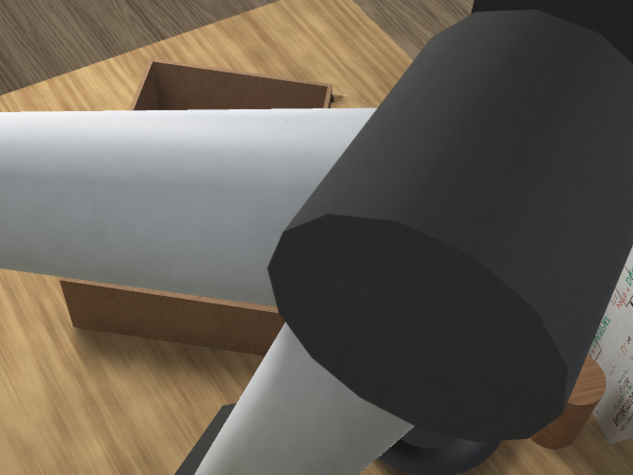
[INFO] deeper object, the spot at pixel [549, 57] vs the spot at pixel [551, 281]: The spot at pixel [549, 57].
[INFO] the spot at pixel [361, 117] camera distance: 28.7cm.
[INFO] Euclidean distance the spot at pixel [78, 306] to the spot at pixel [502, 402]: 61.1cm.
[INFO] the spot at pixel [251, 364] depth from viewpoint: 81.7cm.
